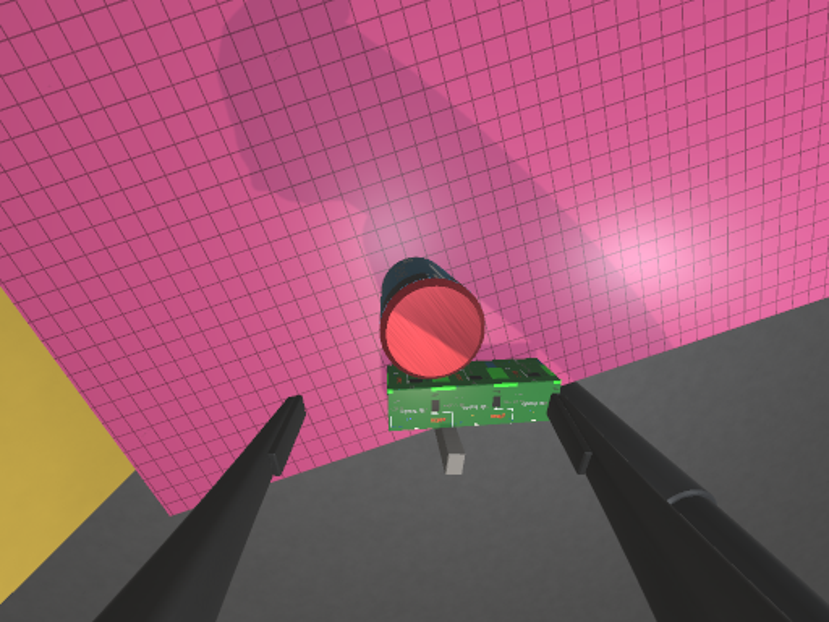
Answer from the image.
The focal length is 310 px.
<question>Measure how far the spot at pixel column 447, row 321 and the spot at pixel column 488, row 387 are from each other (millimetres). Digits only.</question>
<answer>125</answer>
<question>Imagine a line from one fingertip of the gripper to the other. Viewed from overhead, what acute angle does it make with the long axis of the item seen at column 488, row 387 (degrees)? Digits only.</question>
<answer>0</answer>
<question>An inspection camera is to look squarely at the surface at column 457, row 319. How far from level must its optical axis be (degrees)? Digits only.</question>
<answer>90</answer>
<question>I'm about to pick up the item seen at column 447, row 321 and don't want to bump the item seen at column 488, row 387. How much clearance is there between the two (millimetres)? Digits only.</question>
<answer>45</answer>
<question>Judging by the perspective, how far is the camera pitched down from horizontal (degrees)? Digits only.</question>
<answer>73</answer>
